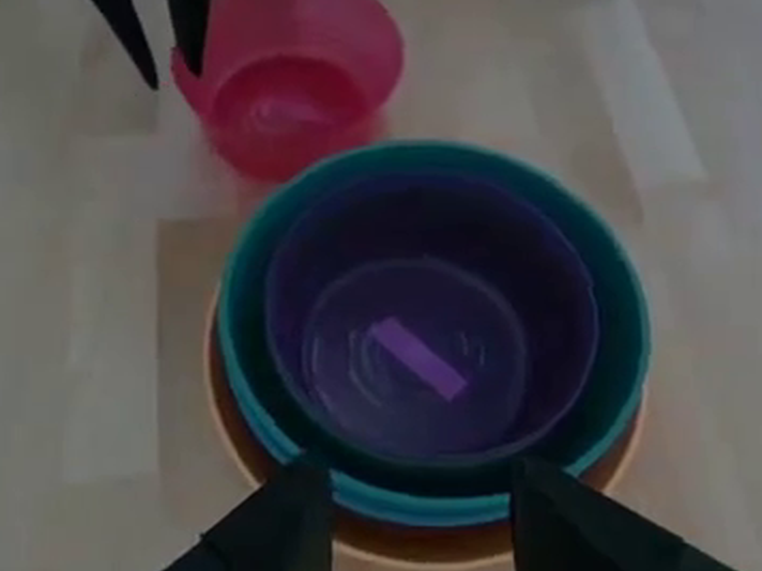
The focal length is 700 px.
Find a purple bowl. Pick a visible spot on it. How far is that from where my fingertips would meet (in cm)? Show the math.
Where the fingertips would meet: pixel (410, 484), depth ≈ 10.9 cm
Purple bowl: pixel (433, 309), depth ≈ 28.6 cm
Ahead = object depth - fingertip depth = 28.6 - 10.9 = 17.7 cm
Right of the fingertips ≈ 2.6 cm
Down from the fingertips ≈ -4.2 cm
Total distance = √(ahead² + right² + down²) = √(17.7² + 2.6² + (-4.2)²) = 18.4 cm
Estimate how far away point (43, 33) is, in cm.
41.5
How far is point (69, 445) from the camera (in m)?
0.308
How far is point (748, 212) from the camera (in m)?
0.374
